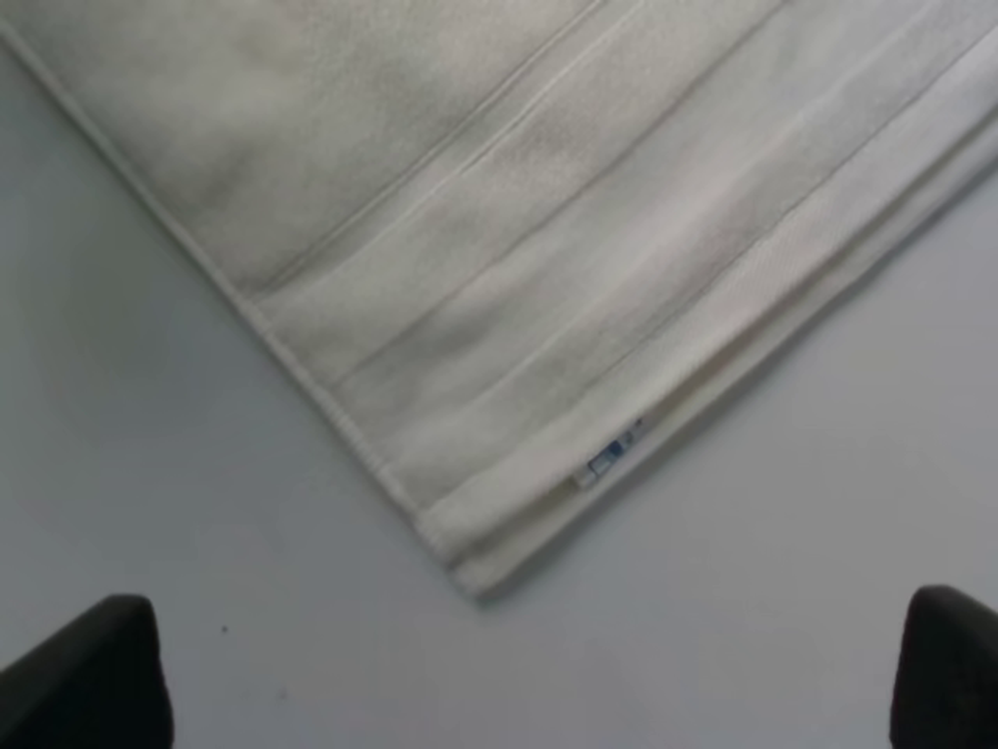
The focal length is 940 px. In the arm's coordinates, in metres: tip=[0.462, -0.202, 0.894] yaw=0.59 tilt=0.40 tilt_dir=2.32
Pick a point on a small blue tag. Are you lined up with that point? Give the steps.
Small blue tag: pixel (607, 459)
Spot straight below the gripper: (547, 485)
Gap right in the picture: about 0.019 m
Gap up in the picture: about 0.008 m
Picture right, in the arm's axes = (cos(yaw), sin(yaw)) = (cos(0.59), sin(0.59)) = (0.831, 0.556)
Picture up, in the arm's axes = (-sin(yaw), cos(yaw)) = (-0.556, 0.831)
Move = gap right * picture right + gap up * picture up = 0.019 * (0.831, 0.556) + 0.008 * (-0.556, 0.831) = (0.011, 0.017) m
New position = tip + move = (0.462, -0.202) + (0.011, 0.017) = (0.473, -0.185) m
Distance to move = sqrt(0.011^2 + 0.017^2) = 0.02025 m
Lined up (within 0.02 m)? 0.02025 >= 0.02, so no
